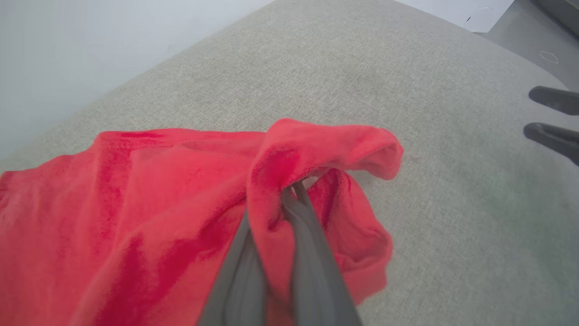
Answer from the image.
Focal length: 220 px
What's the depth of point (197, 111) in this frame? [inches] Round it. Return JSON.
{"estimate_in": 8}
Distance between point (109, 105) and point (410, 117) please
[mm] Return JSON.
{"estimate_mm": 310}
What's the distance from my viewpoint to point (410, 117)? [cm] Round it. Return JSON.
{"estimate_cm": 22}
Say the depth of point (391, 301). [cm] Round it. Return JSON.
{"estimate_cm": 14}
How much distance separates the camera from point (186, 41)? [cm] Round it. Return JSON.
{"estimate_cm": 44}
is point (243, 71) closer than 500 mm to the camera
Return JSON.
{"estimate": true}
